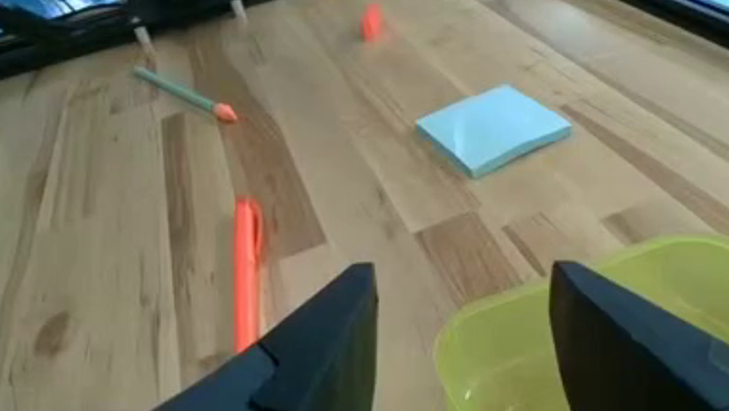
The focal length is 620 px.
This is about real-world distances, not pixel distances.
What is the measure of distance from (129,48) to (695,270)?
2.006ft

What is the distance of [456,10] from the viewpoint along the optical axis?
582 millimetres

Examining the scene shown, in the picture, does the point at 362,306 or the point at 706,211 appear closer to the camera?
the point at 362,306

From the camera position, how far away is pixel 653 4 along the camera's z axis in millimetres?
501

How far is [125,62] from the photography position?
64.9 cm

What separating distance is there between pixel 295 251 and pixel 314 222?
2.5cm

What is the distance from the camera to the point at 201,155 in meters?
0.46

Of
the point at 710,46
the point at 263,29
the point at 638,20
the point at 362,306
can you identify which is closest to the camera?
the point at 362,306

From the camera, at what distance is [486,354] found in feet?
0.81

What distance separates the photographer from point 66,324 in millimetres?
349

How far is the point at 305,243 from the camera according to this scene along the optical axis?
35.8cm

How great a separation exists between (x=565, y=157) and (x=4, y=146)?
0.46 metres

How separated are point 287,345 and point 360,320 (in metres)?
0.01

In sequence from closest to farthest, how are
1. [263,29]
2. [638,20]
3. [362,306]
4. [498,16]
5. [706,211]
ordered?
1. [362,306]
2. [706,211]
3. [638,20]
4. [498,16]
5. [263,29]

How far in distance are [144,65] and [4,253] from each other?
27.3 cm

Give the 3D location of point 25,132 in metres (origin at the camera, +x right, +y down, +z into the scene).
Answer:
(-0.294, -0.064, 0.561)

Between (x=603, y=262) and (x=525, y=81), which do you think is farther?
(x=525, y=81)

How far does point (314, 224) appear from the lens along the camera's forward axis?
1.216 ft

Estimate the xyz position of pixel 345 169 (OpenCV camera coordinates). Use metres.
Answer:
(-0.012, -0.024, 0.410)

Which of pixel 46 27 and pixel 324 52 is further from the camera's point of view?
pixel 46 27

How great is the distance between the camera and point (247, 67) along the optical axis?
57.4 cm

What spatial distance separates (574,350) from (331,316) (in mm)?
37

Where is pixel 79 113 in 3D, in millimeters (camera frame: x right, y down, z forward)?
(-252, -82, 567)
